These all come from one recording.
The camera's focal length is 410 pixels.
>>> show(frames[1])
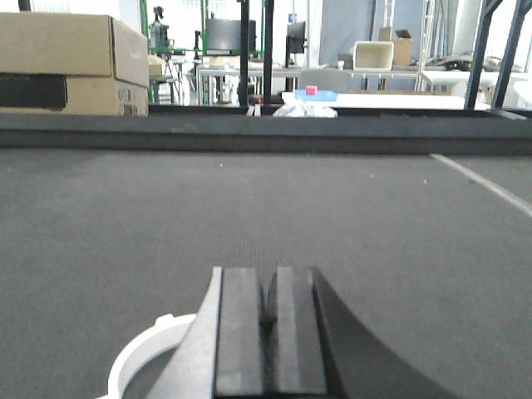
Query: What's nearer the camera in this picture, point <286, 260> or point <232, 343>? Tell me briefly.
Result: Closer: point <232, 343>
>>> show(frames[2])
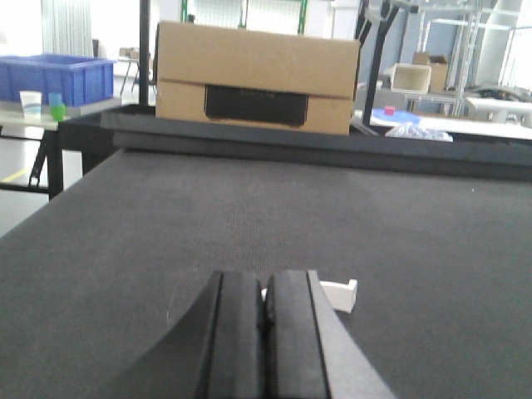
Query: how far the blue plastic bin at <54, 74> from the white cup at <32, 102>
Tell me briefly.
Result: Somewhere around 0.124 meters.
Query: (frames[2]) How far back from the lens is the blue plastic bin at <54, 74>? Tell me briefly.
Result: Maybe 1.446 meters.
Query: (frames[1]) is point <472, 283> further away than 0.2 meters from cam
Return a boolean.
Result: True
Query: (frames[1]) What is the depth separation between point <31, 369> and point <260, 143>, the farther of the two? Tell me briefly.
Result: About 0.637 meters.
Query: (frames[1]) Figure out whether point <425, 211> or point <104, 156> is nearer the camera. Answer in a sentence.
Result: I'd say point <425, 211>.
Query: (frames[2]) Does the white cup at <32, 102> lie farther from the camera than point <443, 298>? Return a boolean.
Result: True
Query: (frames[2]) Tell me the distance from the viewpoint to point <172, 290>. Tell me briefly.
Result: 0.421 meters.
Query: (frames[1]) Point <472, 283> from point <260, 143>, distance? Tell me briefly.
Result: 0.596 meters
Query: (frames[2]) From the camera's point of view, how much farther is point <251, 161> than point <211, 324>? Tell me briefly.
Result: Around 0.871 meters, I think.
